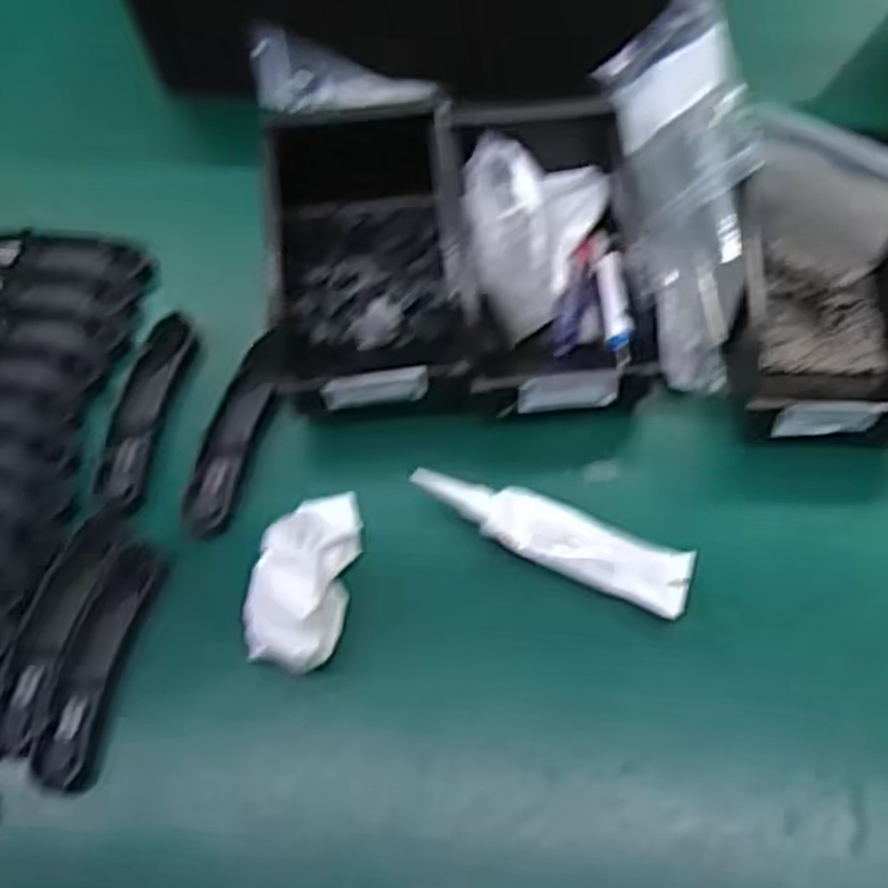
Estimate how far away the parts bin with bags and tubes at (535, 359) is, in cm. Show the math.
Endpoints: (534, 101), (566, 412)
Real size ≈ 18.1 cm
Size in the image = √((566 - 534)² + (412 - 101)²) = 313 px
Focal length ≈ 950 px
Distance = focal length × real size / size in the image = 950 × 18.1 / 313 = 54.9 cm
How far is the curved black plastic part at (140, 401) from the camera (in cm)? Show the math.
Endpoints: (181, 313), (107, 510)
Real size ≈ 11.8 cm
Size in the image = √((181 - 107)² + (510 - 313)²) = 210 px
Distance = focal length × real size / size in the image = 950 × 11.8 / 210 = 53.4 cm
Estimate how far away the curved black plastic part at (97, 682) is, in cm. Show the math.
Endpoints: (138, 543), (53, 793)
Real size ≈ 13.3 cm
Size in the image = √((138 - 53)² + (793 - 543)²) = 264 px
Distance = focal length × real size / size in the image = 950 × 13.3 / 264 = 47.9 cm
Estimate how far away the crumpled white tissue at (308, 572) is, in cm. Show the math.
Endpoints: (338, 493), (296, 674)
Real size ≈ 9.4 cm
Size in the image = √((338 - 296)² + (674 - 493)²) = 186 px
Distance = focal length × real size / size in the image = 950 × 9.4 / 186 = 48.0 cm
